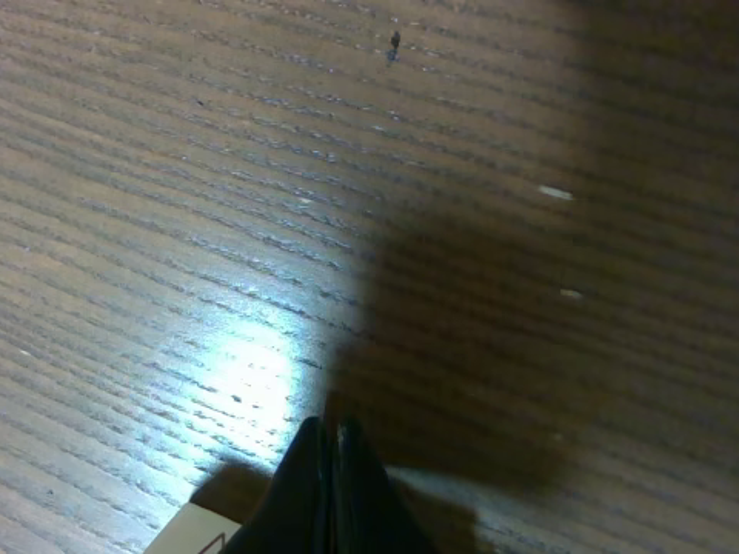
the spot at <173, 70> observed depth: 9.5 cm
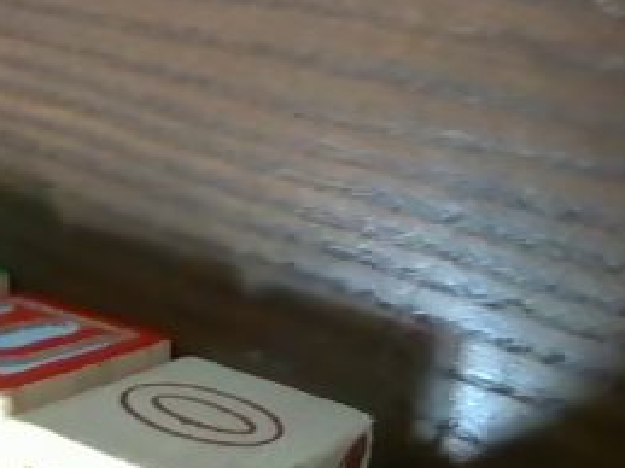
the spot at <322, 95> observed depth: 9.3 cm
